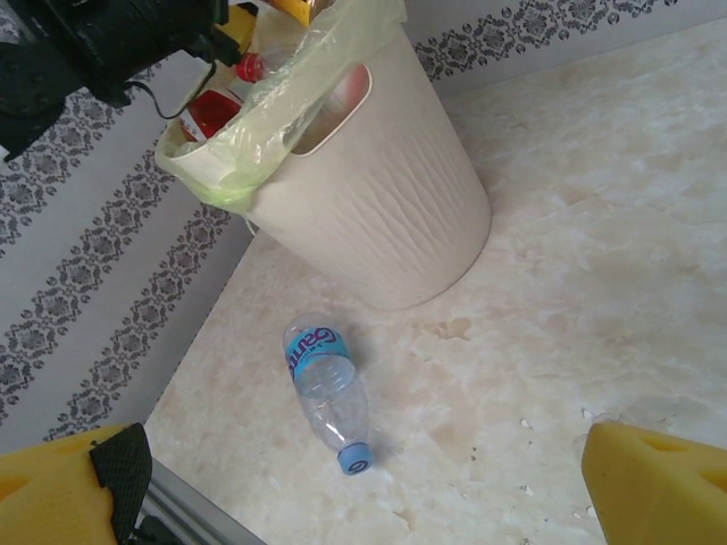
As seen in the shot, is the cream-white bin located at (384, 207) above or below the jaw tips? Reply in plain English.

The cream-white bin located at (384, 207) appears above the jaw tips in the shot.

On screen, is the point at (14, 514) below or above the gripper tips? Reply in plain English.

In the picture, the point at (14, 514) is below the gripper tips.

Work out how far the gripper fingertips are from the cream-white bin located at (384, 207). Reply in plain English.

Straight-line range from the fingertips to the cream-white bin located at (384, 207): 337 millimetres.

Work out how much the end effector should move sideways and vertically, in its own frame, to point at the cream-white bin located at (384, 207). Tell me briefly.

Go 20 millimetres to the right and 50 millimetres down.

